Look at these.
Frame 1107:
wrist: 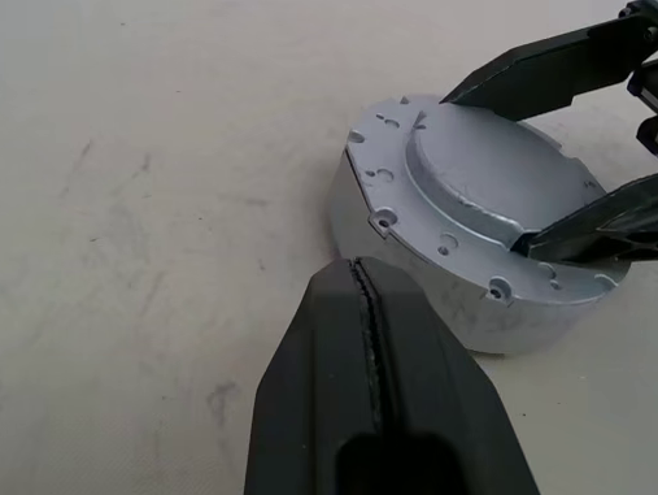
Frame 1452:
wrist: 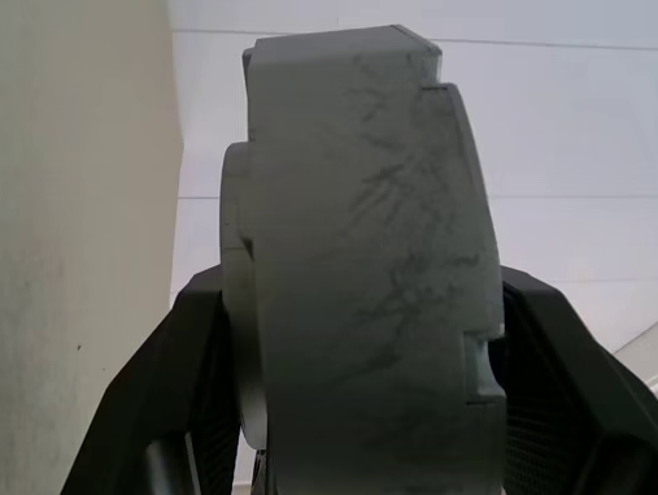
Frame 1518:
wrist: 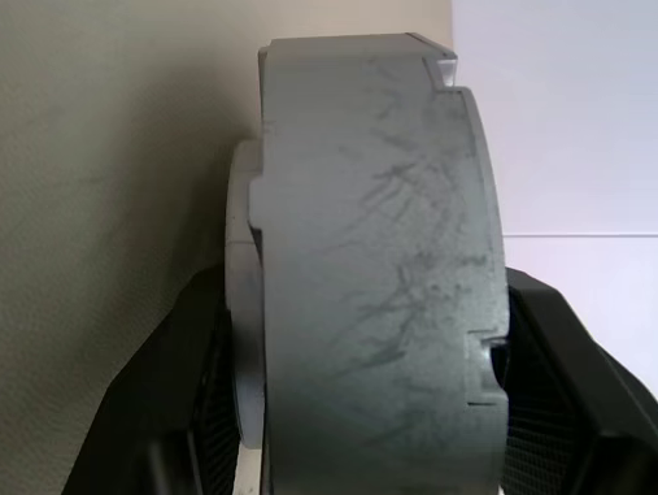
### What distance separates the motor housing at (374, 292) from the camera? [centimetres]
6.3 cm.

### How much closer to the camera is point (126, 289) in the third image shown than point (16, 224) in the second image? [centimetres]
13.0 cm.

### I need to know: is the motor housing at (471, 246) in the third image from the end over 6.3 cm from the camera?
Yes.

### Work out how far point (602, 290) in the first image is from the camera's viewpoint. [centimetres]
14.2 cm.

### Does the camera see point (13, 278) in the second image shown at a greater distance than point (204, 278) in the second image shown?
Yes.

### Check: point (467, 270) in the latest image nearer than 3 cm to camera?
No.

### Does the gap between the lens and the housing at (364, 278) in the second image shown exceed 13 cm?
No.

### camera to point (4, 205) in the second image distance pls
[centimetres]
21.0 cm.

